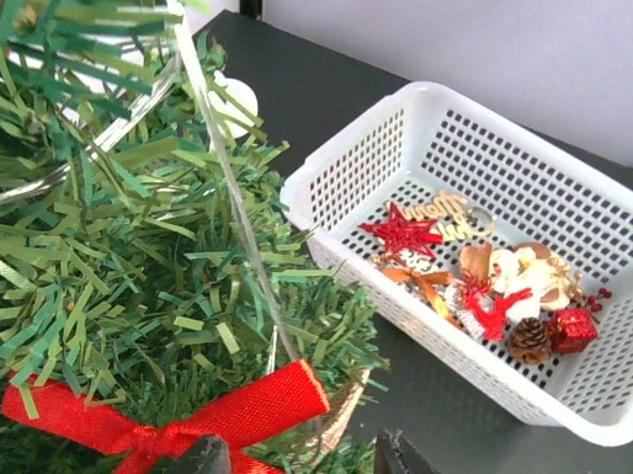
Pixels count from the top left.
> Which way, right or left, is the wrong direction to pan the camera to centre the pine cone?
Options: left | right
left
> If the gripper is at the image centre, which way, left or right, must it move in the image to reach the pine cone?
Options: right | left
right
